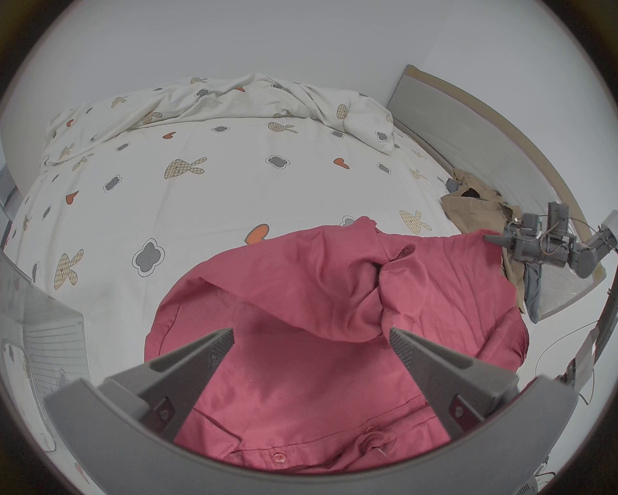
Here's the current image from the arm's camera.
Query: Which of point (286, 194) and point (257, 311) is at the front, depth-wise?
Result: point (257, 311)
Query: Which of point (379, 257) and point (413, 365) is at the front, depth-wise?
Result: point (413, 365)
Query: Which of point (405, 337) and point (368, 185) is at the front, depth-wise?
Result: point (405, 337)
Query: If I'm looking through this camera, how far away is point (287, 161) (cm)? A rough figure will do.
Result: 31 cm
